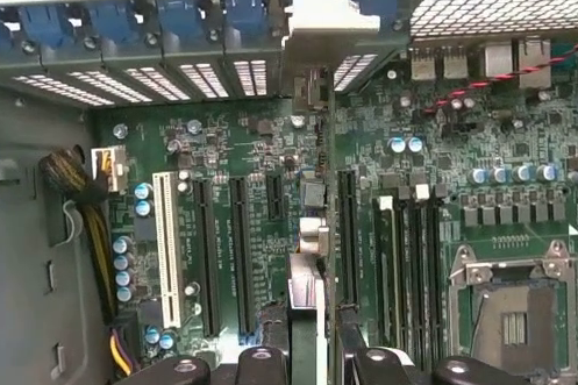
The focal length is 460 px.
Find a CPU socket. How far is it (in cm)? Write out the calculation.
Pixel: (518, 314)
Endpoints: (449, 320), (577, 316)
Size in the image = sqrt((577 - 449)^2 + (320 - 316)^2) = 128 px
True size: about 7.8 cm
Distance from the camera = focal length * true size / size in the image = 460 * 7.8 / 128 = 28.0 cm
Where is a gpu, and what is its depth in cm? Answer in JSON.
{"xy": [308, 296], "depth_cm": 14.3}
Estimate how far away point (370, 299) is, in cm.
26.6
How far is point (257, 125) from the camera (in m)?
0.26
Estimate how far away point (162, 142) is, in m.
0.26
